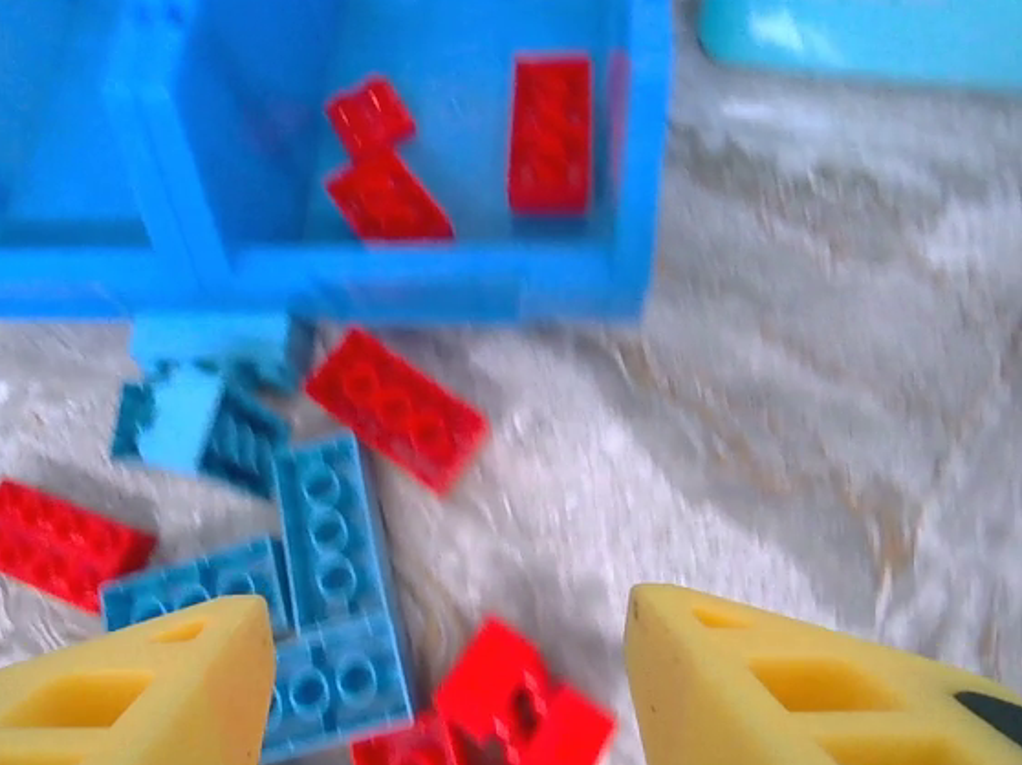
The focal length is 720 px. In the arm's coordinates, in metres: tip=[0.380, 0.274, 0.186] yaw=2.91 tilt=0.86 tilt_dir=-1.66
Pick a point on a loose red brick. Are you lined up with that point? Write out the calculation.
Loose red brick: pixel (396, 405)
Going straight down, the gripper lands at: (520, 646)
Gap right in the image ≈ -0.040 m
Gap up in the image ≈ 0.083 m
Image right, in the arm's axes = (cos(yaw), sin(yaw)) = (cos(2.91), sin(2.91)) = (-0.973, 0.230)
Image up, in the arm's axes = (-sin(yaw), cos(yaw)) = (-0.230, -0.973)
Move = gap right * image right + gap up * image up = -0.040 * (-0.973, 0.230) + 0.083 * (-0.230, -0.973) = (0.020, -0.090) m
New position = tip + move = (0.380, 0.274) + (0.020, -0.090) = (0.400, 0.184) m
Distance to move = sqrt(0.020^2 + (-0.090)^2) = 0.092 m
Lined up (within 0.02 m)? 0.092 >= 0.02, so no
